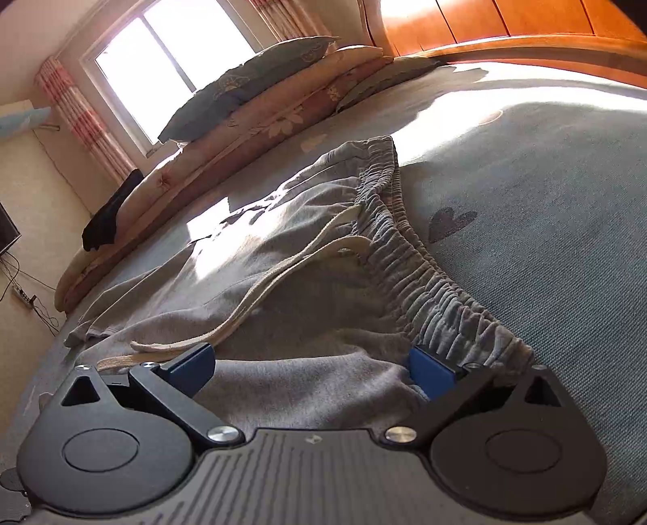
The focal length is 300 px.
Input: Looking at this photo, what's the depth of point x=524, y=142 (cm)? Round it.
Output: Estimated at 22 cm.
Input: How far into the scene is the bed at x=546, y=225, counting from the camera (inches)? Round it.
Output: 6 in.
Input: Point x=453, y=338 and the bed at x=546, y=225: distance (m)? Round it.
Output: approx 0.11 m
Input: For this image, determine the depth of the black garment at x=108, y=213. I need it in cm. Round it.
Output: Estimated at 102 cm.
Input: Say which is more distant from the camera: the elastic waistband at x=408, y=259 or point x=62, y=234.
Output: It's point x=62, y=234.
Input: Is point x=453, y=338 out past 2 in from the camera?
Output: yes
